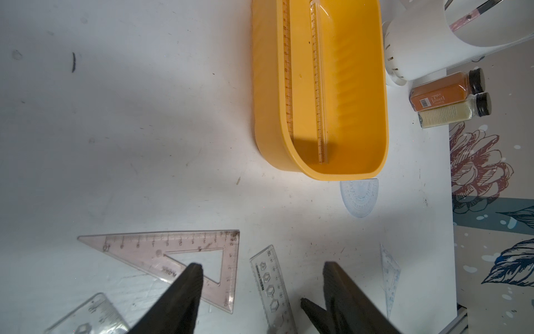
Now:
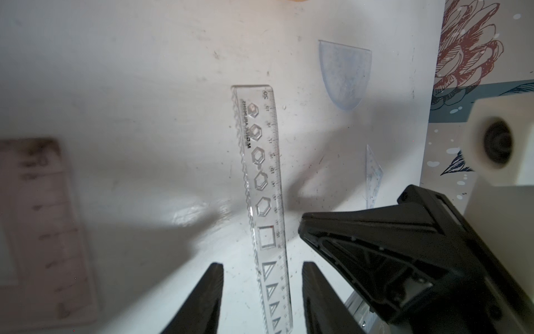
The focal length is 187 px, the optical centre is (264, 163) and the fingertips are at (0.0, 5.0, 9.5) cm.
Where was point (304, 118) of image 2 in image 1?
[331, 223]
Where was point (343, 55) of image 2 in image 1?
[356, 185]
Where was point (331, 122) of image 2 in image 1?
[349, 226]
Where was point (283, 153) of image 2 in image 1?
[317, 244]
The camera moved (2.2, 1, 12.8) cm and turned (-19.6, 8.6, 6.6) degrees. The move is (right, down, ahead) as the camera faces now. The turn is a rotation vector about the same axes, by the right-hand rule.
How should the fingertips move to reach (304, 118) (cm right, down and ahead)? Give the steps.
Same point in image 1: (331, 223)
Lens distortion: small, but non-square pixels can throw off triangulation
Depth ~ 15.1 cm
Right of the camera ~ 3.3 cm
Down from the camera ~ -3.4 cm
From the fingertips = (right, down, depth) - fingertips = (3.3, -3.4, 15.1) - (0.0, 5.0, 9.5) = (3.3, -8.4, 5.6) cm
If I closed now, would that point be between the fingertips? no
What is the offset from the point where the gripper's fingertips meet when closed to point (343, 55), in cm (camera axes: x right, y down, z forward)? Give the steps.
Same point in image 1: (356, 185)
Lens distortion: small, but non-square pixels can throw off triangulation
Depth ~ 17.8 cm
Right of the camera ~ 7.6 cm
Down from the camera ~ -9.6 cm
From the fingertips = (right, down, depth) - fingertips = (7.6, -9.6, 17.8) - (0.0, 5.0, 9.5) = (7.6, -14.6, 8.3) cm
If I closed now, would that point be between the fingertips? no
